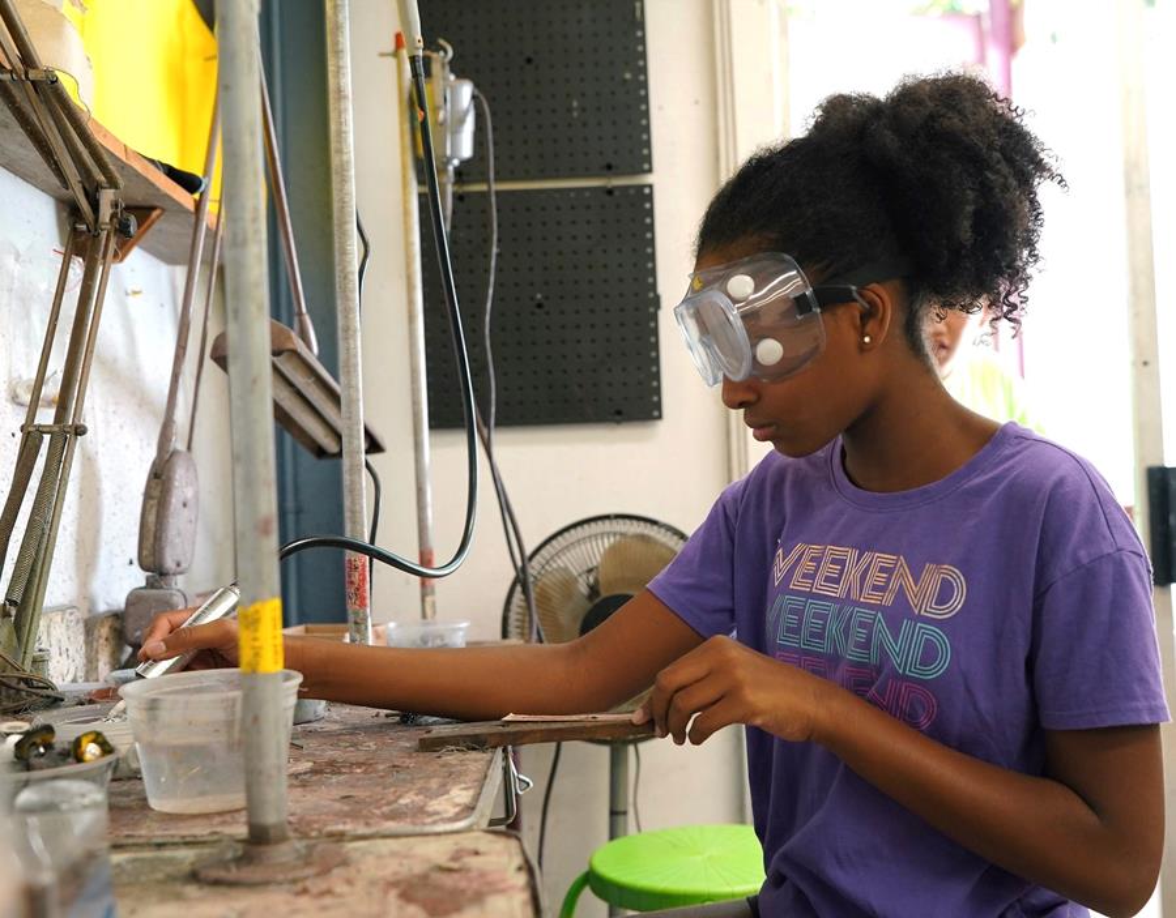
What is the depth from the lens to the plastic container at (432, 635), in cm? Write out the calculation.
Opposite edges: (386, 634), (467, 634)
Real size across the line of sight ≈ 10.7 cm
Size in the image = 467 - 386 = 81 px
Focal length ≈ 1090 px
Distance from the camera = focal length × real size / size in the image = 1090 × 10.7 / 81 = 144.0 cm
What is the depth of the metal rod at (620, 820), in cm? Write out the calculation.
Opposite edges: (618, 744), (618, 916)
Real size across the line of sight ≈ 36.4 cm
Size in the image = 916 - 744 = 172 px
Distance from the camera = focal length × real size / size in the image = 1090 × 36.4 / 172 = 230.7 cm
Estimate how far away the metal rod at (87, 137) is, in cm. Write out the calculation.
Opposite edges: (45, 71), (121, 189)
Real size across the line of sight ≈ 16.0 cm
Size in the image = √((121 - 45)² + (189 - 71)²) = 140 px
Distance from the camera = focal length × real size / size in the image = 1090 × 16.0 / 140 = 124.6 cm
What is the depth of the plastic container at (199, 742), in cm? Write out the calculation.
Opposite edges: (122, 701), (298, 701)
Real size across the line of sight ≈ 13.3 cm
Size in the image = 298 - 122 = 176 px
Distance from the camera = focal length × real size / size in the image = 1090 × 13.3 / 176 = 82.4 cm
